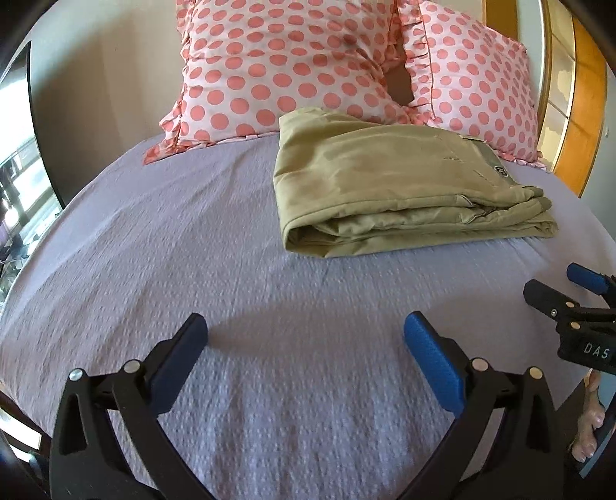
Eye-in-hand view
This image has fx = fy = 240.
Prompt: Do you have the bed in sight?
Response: yes

